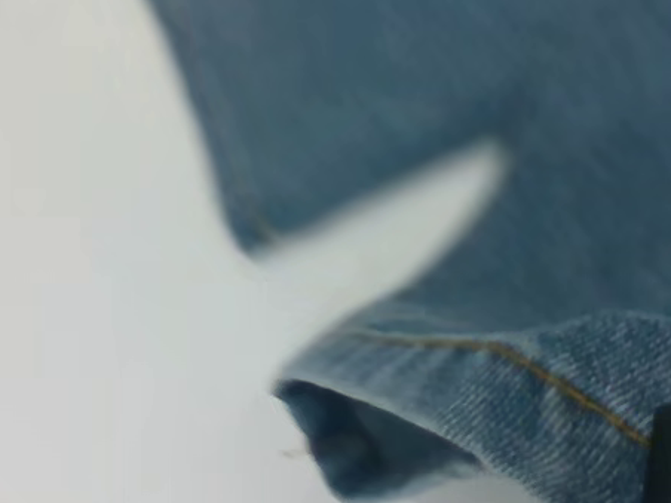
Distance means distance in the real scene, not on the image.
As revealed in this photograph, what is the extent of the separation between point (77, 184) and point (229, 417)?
0.133 metres

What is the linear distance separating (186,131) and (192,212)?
0.119 ft

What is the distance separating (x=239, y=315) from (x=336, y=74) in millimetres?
98

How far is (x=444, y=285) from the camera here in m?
0.308

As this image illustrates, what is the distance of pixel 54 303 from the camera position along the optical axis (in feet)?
1.313

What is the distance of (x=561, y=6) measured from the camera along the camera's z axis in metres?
0.298

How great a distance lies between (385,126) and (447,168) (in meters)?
0.028

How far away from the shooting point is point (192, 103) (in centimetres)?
38.1

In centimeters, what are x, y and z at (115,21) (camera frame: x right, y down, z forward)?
(-9.7, -10.2, 41.5)

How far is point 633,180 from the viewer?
10.92 inches

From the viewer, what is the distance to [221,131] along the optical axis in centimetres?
36.9

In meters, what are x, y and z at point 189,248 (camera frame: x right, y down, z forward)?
(-0.058, -0.001, 0.368)

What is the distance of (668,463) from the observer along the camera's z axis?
11.0 cm

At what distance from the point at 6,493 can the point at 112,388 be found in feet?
0.224

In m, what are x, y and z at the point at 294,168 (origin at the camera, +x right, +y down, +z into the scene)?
(-0.015, -0.031, 0.344)

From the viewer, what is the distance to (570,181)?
289 mm

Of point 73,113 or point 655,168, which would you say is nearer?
point 655,168

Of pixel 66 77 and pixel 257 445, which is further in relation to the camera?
pixel 66 77

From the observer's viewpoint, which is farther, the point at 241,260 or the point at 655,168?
the point at 241,260

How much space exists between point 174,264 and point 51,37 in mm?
138

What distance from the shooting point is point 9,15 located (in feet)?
1.482
